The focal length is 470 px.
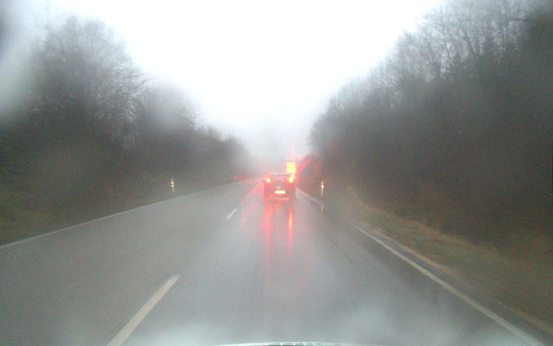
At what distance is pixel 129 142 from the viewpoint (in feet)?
119

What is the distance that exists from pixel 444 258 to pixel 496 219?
30.0ft

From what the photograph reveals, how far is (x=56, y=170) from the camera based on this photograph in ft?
72.8

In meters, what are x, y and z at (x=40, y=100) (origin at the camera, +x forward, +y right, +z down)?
(20.56, -10.64, -2.95)

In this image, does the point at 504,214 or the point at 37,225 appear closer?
the point at 37,225

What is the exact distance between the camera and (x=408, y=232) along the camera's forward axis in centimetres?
1167

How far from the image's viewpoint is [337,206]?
2058 cm

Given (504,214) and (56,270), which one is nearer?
(56,270)

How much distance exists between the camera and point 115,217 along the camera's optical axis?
50.9 ft

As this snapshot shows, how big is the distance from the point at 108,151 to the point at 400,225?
21.7 meters

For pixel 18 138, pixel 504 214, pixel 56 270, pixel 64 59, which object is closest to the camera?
pixel 56 270

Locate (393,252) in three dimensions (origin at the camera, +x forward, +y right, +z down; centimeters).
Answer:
(931, 226, 156)

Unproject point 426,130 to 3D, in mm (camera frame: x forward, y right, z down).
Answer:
(25368, 7926, -2062)

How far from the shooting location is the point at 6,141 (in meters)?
19.1

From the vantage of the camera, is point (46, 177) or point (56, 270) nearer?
point (56, 270)

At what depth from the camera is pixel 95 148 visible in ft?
90.0

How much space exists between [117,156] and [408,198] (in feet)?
64.0

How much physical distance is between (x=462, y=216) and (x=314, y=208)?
13.0 meters

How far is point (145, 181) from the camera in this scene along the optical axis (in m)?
33.8

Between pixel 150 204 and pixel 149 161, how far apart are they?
1995 cm

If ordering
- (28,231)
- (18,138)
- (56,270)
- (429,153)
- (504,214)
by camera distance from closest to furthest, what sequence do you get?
(56,270) < (28,231) < (504,214) < (18,138) < (429,153)

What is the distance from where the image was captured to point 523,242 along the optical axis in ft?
48.4

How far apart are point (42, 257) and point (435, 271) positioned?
21.9 ft
